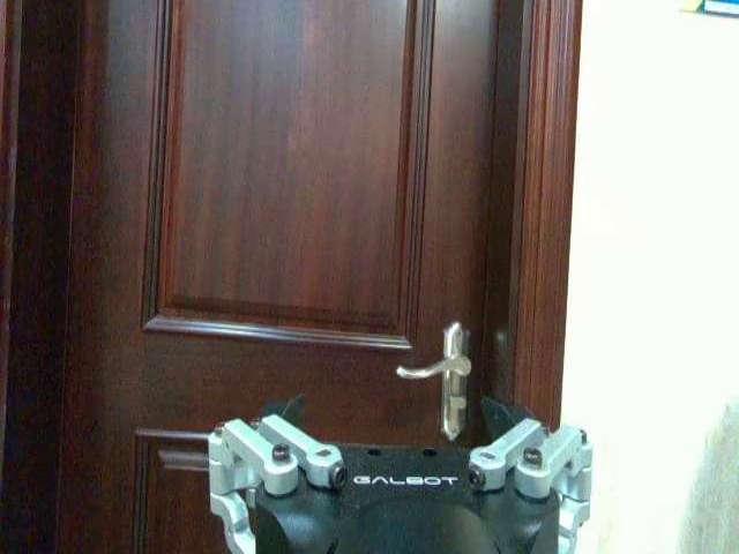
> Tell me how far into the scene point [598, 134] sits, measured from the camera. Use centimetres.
52 cm
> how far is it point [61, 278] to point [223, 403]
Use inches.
11 in
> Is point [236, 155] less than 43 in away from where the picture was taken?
yes
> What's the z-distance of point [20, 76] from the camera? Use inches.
19 in
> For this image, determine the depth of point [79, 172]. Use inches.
22 in
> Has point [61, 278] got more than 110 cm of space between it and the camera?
no
